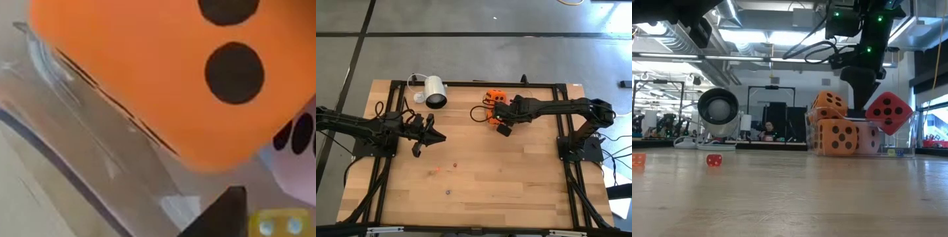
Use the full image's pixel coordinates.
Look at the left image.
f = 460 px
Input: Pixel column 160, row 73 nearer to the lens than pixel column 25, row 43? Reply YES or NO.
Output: YES
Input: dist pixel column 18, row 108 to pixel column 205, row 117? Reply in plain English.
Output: I'd say 0.101 m.
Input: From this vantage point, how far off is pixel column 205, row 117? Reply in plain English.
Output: I'd estimate 0.126 m.
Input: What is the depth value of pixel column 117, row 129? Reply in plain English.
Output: It's 0.204 m away.
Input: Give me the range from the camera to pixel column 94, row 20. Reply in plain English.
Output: It's roughly 0.123 m from the lens.
